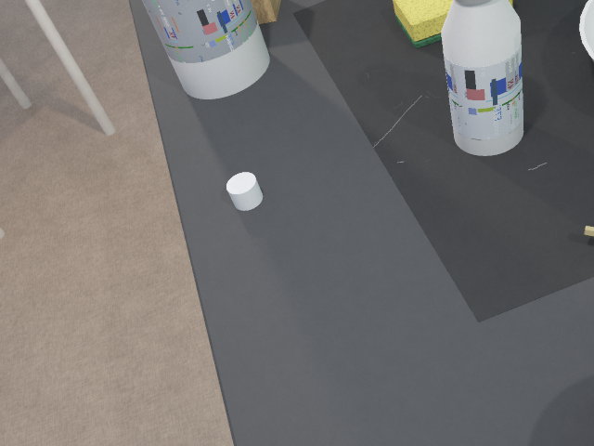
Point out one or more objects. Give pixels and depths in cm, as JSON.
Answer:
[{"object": "cap", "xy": [244, 191], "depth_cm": 48.8}]

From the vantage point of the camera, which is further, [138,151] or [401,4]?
[138,151]

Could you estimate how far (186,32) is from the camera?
564 millimetres

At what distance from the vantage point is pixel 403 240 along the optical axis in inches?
17.39

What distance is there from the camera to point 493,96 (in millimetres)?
435

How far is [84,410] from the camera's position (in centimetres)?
116.4

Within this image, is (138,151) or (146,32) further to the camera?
(138,151)

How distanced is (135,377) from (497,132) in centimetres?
90.2

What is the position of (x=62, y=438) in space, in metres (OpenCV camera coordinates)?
(-0.397, 0.364, 1.137)

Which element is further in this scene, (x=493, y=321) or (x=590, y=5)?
(x=590, y=5)

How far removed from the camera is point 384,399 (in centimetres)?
36.9

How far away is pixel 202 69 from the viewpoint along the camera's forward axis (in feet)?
1.934

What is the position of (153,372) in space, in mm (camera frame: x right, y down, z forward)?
(-252, 262, 1180)

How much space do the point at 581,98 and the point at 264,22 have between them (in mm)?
328

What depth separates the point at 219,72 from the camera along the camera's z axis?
592 mm

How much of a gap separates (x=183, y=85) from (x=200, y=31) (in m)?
0.073

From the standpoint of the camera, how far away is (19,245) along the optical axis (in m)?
1.517

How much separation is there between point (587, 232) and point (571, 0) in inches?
10.73
